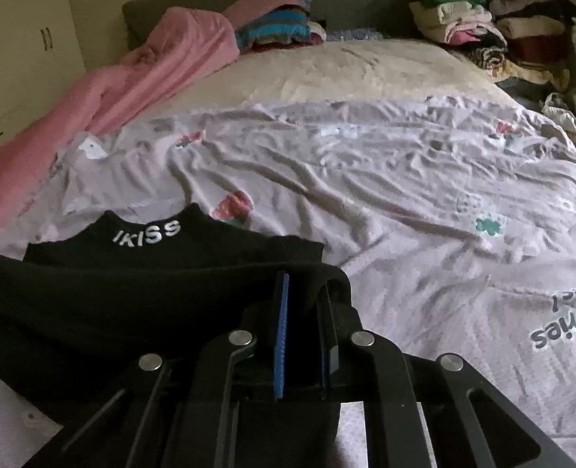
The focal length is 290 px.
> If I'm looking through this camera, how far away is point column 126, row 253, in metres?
Somewhere near 0.288 m.
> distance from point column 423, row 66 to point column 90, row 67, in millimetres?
2795 mm
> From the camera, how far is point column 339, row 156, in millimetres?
The depth is 384 mm.
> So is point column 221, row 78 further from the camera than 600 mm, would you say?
Yes.
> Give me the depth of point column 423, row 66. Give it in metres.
I'd say 0.799 m.
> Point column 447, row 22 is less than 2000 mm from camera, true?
Yes.
